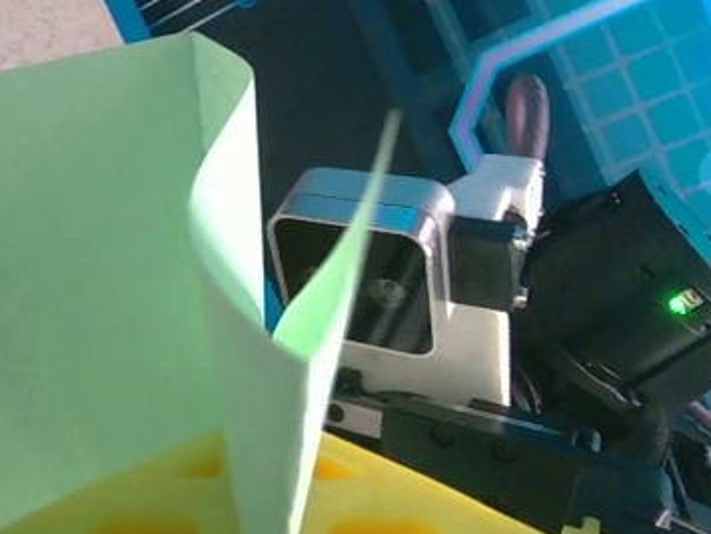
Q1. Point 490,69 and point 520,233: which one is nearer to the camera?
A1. Point 520,233.

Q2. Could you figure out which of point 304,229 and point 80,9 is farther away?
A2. Point 80,9.

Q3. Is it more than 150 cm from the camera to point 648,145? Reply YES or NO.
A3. NO.

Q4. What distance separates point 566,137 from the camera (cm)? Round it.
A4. Approximately 62 cm.

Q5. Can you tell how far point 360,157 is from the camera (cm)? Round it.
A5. Approximately 68 cm.

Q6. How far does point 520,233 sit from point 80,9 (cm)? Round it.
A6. Approximately 49 cm.

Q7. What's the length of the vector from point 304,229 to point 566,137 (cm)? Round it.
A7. Approximately 47 cm.

